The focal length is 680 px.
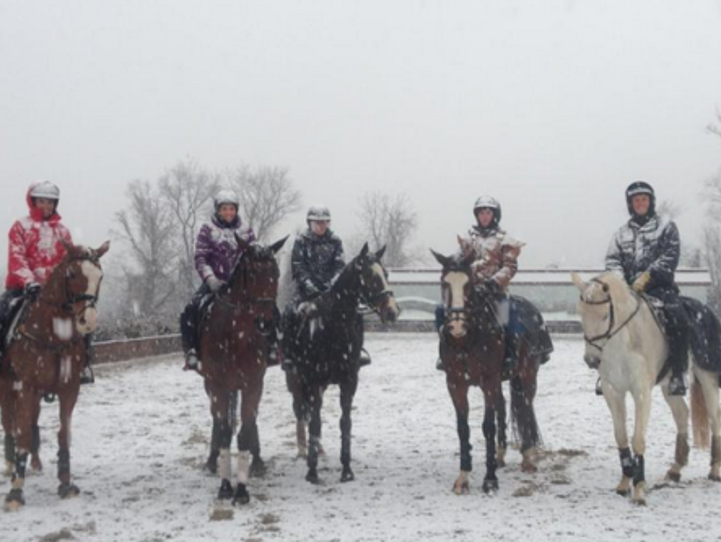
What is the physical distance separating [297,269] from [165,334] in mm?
20041

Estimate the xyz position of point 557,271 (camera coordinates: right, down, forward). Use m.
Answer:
(12.03, 0.02, 41.29)

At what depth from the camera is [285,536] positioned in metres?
5.64

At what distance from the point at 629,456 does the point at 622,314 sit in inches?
55.7

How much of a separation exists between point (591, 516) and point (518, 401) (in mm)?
2092

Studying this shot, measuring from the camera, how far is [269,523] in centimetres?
600

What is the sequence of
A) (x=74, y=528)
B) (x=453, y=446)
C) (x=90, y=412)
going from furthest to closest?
(x=90, y=412) → (x=453, y=446) → (x=74, y=528)

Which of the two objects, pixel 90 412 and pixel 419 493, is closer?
pixel 419 493

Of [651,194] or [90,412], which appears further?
[90,412]

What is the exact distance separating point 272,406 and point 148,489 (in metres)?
6.40

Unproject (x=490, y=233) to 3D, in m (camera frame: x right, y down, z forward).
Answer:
(1.54, -0.44, 8.02)

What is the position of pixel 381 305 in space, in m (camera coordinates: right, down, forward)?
(0.22, 0.35, 6.88)

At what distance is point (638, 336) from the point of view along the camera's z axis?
6720 millimetres

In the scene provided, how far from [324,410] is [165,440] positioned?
11.7 feet

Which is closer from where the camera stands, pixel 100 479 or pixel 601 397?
pixel 100 479

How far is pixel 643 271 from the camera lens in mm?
7299

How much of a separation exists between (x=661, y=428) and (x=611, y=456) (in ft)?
7.10

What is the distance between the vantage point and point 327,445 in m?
9.62

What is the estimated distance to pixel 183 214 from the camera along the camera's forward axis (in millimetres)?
64944

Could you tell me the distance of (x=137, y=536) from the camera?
5653 mm

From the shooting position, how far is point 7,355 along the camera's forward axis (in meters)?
7.11

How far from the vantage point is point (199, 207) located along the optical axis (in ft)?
214

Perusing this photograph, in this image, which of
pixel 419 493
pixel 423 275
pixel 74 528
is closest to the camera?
pixel 74 528
